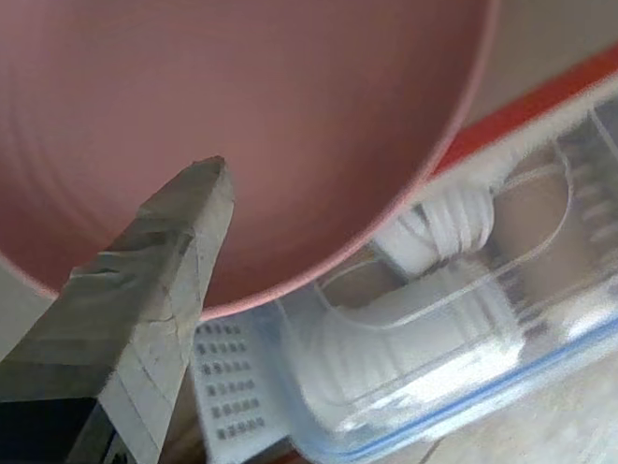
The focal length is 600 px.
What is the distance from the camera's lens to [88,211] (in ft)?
0.724

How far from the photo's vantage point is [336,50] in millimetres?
205

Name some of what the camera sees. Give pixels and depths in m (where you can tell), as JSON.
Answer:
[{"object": "pink dish", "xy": [207, 69], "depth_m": 0.225}, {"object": "clear container", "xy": [516, 311]}]

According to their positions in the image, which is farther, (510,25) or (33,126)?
(33,126)

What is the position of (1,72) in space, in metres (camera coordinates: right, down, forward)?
(-0.115, -0.061, 0.246)

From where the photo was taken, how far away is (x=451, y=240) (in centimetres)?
40.2

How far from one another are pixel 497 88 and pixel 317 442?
0.948 ft

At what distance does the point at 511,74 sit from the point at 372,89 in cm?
4.5

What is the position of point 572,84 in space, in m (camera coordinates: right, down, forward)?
(0.079, -0.044, 0.168)

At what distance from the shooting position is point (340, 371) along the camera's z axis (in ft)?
1.309

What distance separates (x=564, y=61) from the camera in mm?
171

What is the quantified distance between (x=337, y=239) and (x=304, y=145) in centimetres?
4.5

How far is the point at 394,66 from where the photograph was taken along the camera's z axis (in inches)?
7.49

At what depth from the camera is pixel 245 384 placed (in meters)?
0.534

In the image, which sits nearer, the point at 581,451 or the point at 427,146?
the point at 427,146

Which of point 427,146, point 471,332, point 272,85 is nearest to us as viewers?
point 427,146

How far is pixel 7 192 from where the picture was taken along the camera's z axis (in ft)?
0.743

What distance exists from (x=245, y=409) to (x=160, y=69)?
35.3 centimetres
